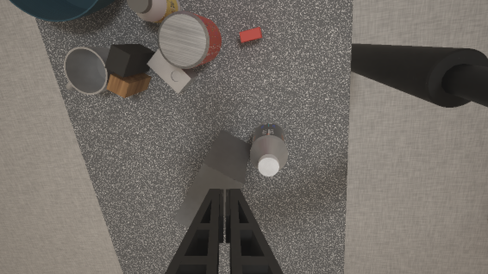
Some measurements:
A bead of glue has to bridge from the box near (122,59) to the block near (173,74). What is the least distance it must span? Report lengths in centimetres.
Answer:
0.9cm.
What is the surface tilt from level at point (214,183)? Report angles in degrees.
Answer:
0 degrees.
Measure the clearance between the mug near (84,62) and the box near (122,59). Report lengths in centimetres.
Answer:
0.5cm.
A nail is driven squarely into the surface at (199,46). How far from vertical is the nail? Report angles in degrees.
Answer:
0 degrees.
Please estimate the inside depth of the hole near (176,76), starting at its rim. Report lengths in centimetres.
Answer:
0.4cm.
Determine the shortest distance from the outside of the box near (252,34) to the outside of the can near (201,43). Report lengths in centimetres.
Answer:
3.6cm.
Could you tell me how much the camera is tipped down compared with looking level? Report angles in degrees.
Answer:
71 degrees.
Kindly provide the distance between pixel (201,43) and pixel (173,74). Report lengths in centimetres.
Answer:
10.3cm.
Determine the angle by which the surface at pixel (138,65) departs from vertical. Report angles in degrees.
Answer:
0 degrees.
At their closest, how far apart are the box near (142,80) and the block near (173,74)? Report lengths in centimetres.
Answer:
2.9cm.
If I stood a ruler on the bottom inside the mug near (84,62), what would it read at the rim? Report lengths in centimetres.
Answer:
8.0cm.
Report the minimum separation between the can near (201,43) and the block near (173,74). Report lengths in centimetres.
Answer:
0.9cm.
